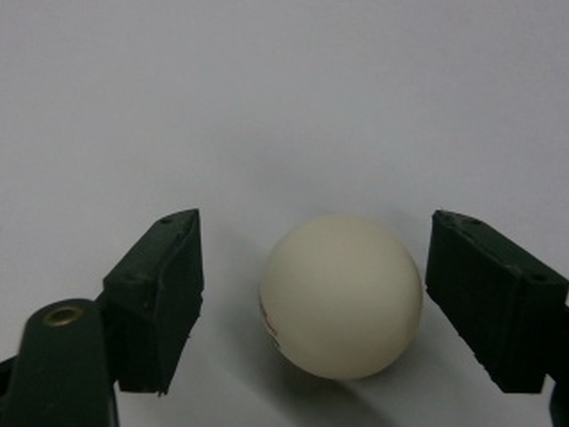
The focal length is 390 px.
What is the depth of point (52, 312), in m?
0.061
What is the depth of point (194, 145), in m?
0.141
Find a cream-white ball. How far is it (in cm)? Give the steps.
Position in the image: (342, 298)
Opposite edges: (260, 297), (422, 297)
Size in pixels = 422 - 260 = 162 px
Physical size: about 3.6 cm
Depth = focal length * physical size / size in pixels = 390 * 3.6 / 162 = 8.7 cm
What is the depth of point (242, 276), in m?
0.119
